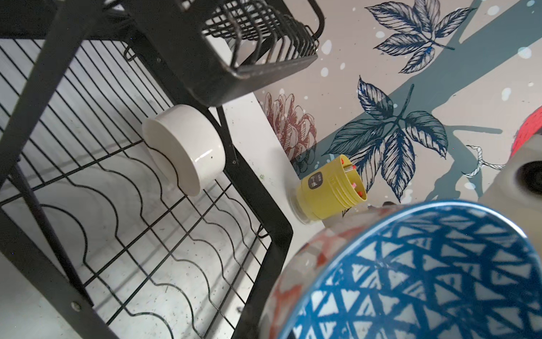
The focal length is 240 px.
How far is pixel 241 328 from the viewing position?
7.8 centimetres

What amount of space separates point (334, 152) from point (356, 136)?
0.073 metres

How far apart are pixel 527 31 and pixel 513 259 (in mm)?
669

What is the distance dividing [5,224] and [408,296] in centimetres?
24.4

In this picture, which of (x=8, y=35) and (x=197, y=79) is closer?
(x=197, y=79)

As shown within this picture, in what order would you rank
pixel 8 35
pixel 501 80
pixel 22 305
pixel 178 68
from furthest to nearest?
1. pixel 501 80
2. pixel 8 35
3. pixel 22 305
4. pixel 178 68

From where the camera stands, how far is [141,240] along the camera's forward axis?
10.77 inches

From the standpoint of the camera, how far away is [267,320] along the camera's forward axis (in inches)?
2.78

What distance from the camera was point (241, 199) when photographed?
17.94 inches

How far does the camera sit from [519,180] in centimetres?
15.3

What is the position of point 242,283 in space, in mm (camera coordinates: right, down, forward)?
(-43, 160, 359)

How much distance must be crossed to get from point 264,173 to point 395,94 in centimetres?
38.9

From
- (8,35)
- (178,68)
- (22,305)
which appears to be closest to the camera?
(178,68)

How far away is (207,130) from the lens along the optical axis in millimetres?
290

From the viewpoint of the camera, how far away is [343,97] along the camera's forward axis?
27.54 inches

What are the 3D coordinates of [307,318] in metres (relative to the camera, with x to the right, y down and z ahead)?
(0.016, 0.061, 0.104)

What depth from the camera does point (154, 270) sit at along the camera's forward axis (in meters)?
0.266

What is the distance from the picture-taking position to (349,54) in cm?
67.7

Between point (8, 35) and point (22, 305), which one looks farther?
point (8, 35)

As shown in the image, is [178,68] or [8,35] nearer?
[178,68]

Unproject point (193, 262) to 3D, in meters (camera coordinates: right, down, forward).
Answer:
(-0.103, 0.114, 0.312)

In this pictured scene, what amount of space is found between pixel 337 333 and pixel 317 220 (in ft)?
1.658

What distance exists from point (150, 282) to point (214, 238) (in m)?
0.111
